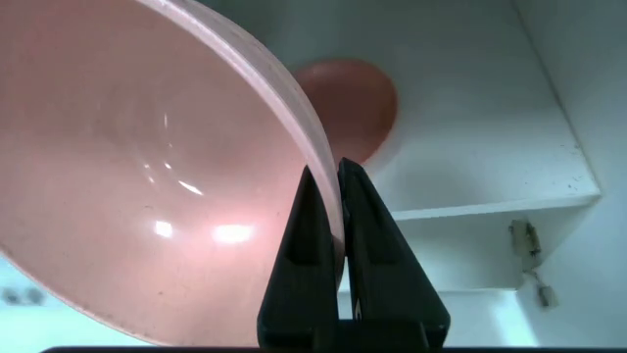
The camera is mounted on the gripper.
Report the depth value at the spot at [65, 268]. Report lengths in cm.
14.6 cm.
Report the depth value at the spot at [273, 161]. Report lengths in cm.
13.8 cm.
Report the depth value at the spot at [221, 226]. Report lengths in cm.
16.1 cm.
